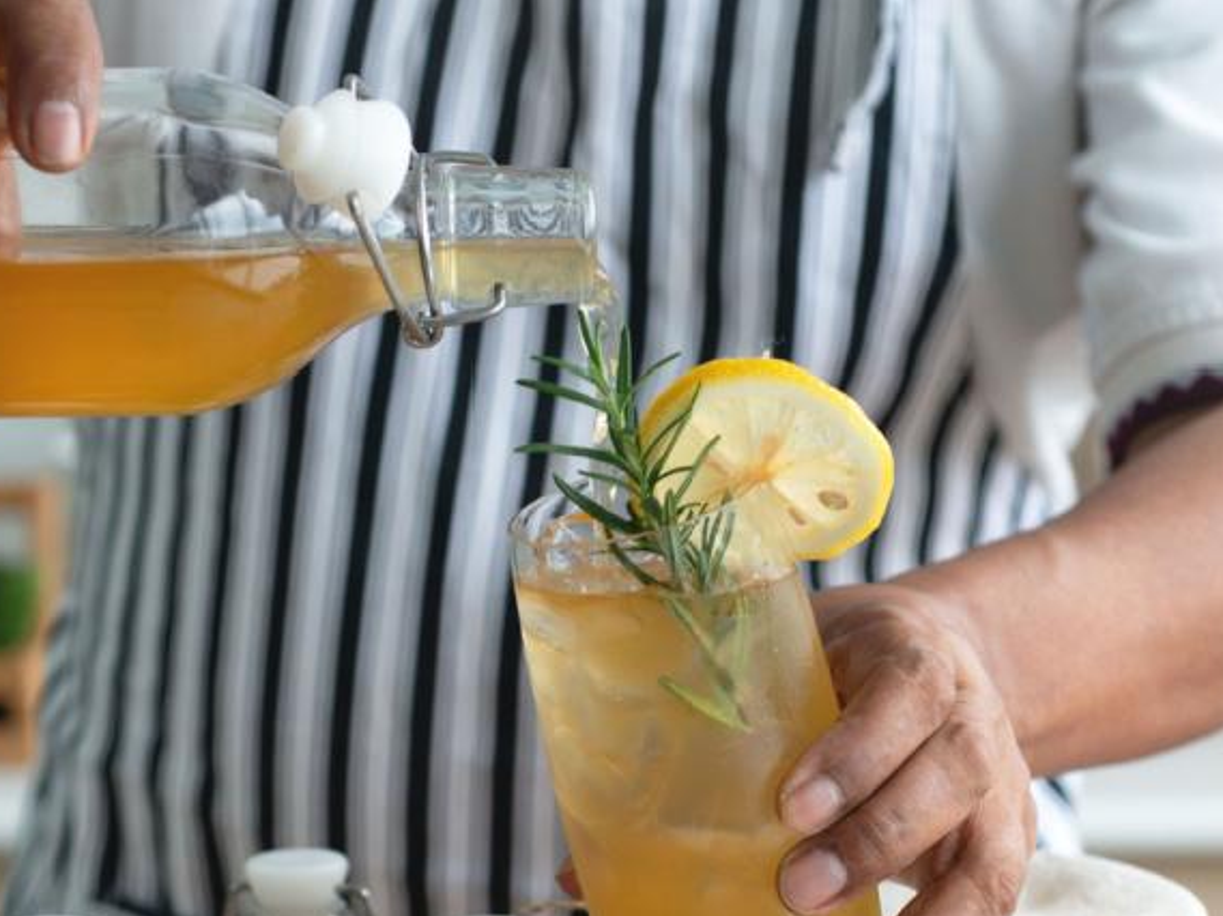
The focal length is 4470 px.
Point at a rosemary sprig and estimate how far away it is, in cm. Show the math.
Location: (652, 508)
Endpoints: (583, 308), (744, 725)
Size in the image = √((744 − 583)² + (725 − 308)²) = 447 px
Real size ≈ 10.6 cm
Distance = focal length × real size / size in the image = 4470 × 10.6 / 447 = 106.0 cm
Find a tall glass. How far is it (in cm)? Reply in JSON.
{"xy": [684, 798], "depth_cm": 106.5}
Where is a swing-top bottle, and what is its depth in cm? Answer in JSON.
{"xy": [46, 256], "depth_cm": 113.3}
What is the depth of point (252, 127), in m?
1.133
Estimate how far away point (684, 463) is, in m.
1.077
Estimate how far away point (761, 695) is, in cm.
106.1
